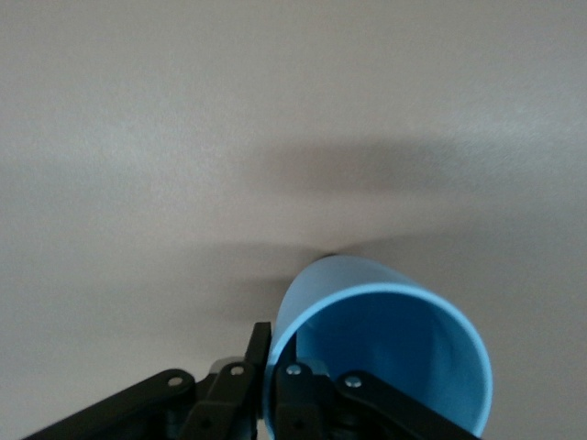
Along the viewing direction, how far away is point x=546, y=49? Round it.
I'd estimate 19 cm.
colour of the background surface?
Grey
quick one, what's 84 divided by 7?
84 divided by 7 is 12.
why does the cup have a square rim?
It doesn't, the rim is round.
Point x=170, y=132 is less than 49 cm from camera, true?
yes
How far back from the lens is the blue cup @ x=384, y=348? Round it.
The blue cup @ x=384, y=348 sits about 19 cm away.
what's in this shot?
A black gripper at the bottom edge has its fingers at the rim of a blue cup, with a plain grey surface behind it.
